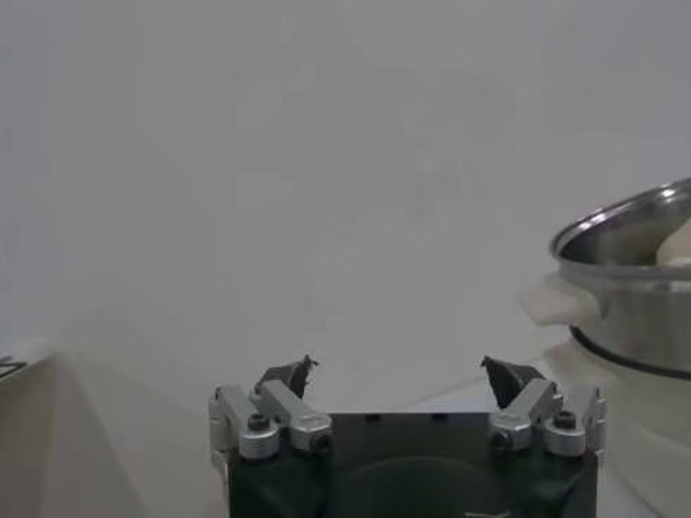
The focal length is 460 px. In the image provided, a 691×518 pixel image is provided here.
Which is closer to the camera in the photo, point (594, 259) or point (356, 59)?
point (594, 259)

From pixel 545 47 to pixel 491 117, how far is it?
0.364ft

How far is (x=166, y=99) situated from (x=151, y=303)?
280 mm

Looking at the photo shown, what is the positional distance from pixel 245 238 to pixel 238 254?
2.4cm

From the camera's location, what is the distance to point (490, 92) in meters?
0.606

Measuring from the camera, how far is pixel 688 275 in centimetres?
24.6

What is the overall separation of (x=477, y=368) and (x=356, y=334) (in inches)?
7.52

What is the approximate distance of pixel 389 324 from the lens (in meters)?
0.676

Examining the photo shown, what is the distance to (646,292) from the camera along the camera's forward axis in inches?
10.61

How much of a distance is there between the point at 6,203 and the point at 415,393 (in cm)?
63.0

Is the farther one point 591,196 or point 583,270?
point 591,196

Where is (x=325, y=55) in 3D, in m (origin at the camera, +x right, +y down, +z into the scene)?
(-0.025, -0.264, 0.603)

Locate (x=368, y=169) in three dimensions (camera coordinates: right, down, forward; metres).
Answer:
(0.032, -0.122, 0.632)

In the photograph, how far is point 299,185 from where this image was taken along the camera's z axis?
63.8cm

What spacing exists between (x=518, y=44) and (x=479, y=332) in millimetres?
400

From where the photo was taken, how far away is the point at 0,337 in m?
0.685

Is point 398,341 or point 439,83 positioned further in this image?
point 398,341

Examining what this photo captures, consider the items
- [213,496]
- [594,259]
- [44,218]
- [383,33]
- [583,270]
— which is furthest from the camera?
[213,496]

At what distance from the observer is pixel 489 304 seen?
0.667m

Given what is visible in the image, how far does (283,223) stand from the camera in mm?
648

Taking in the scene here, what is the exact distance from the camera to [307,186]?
0.638 m

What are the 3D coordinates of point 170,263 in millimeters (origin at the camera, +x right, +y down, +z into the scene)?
(-243, 7, 662)

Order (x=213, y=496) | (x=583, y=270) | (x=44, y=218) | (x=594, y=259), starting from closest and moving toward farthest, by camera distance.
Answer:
(x=583, y=270) → (x=594, y=259) → (x=44, y=218) → (x=213, y=496)
